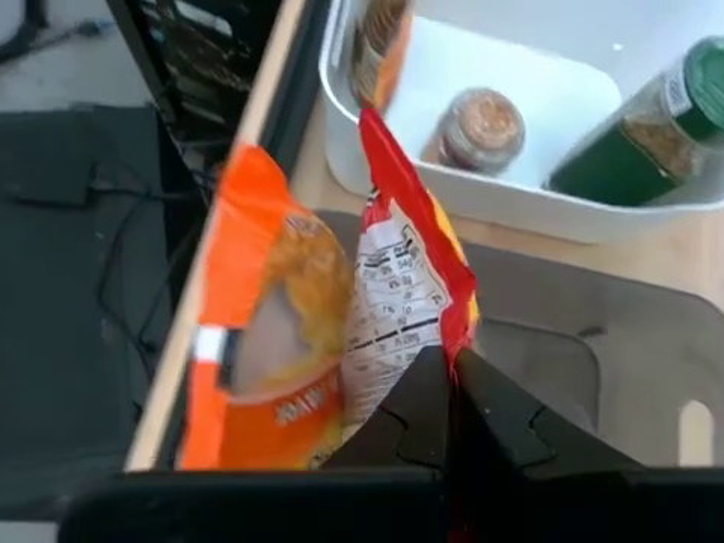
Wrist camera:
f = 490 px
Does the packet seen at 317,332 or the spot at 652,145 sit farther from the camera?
spot at 652,145
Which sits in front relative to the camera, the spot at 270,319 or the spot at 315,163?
spot at 270,319
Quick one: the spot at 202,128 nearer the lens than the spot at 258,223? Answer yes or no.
No
